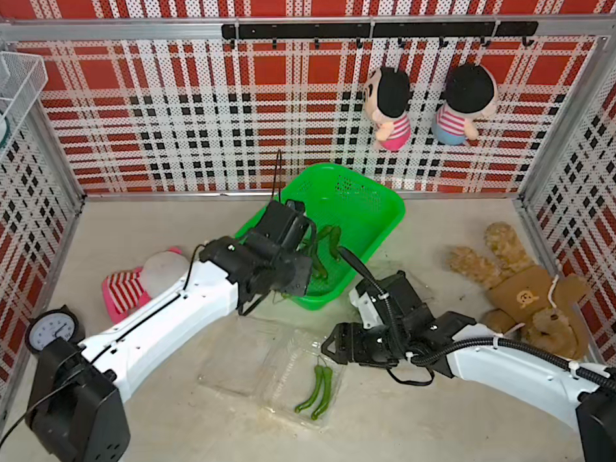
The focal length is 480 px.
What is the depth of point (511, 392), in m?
0.552
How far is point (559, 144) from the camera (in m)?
1.107
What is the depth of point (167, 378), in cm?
92.2
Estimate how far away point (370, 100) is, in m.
0.957
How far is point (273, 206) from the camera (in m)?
0.636
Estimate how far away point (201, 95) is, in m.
1.064
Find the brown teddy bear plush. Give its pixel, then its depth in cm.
(536, 305), 93.3 cm
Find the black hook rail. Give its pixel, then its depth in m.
(359, 33), 0.904 m
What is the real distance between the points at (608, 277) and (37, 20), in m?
1.245
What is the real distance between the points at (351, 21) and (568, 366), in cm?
71.4
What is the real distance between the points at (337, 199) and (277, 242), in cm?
60.2
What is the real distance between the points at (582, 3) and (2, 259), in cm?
123.7
